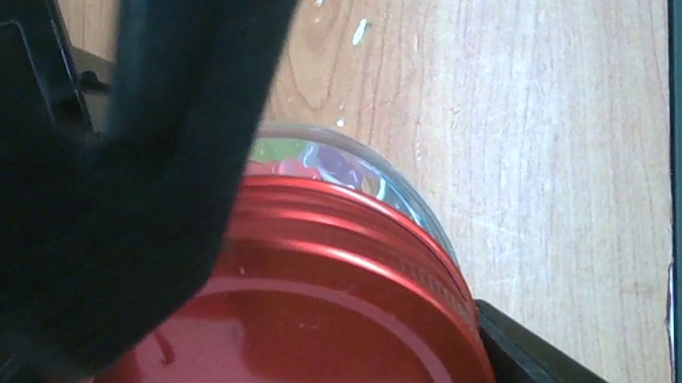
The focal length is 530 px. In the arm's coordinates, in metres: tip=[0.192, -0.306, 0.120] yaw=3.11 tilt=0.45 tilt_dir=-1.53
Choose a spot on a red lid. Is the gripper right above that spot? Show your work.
Red lid: pixel (300, 356)
Spot straight below the gripper: (272, 332)
Gap right in the image: about 0.005 m
Gap up in the image: about 0.005 m, ignoring height (the point only appears below the landing spot because of the viewpoint)
Image right, in the arm's axes = (cos(yaw), sin(yaw)) = (cos(3.11), sin(3.11)) = (-1.000, 0.032)
Image up, in the arm's axes = (-sin(yaw), cos(yaw)) = (-0.032, -1.000)
Move = gap right * image right + gap up * image up = 0.005 * (-1.000, 0.032) + 0.005 * (-0.032, -1.000) = (-0.005, -0.005) m
New position = tip + move = (0.192, -0.306) + (-0.005, -0.005) = (0.187, -0.311) m
Length of the move = sqrt((-0.005)^2 + (-0.005)^2) = 0.007 m
Lined up (within 0.02 m)? 0.007 < 0.02, so yes
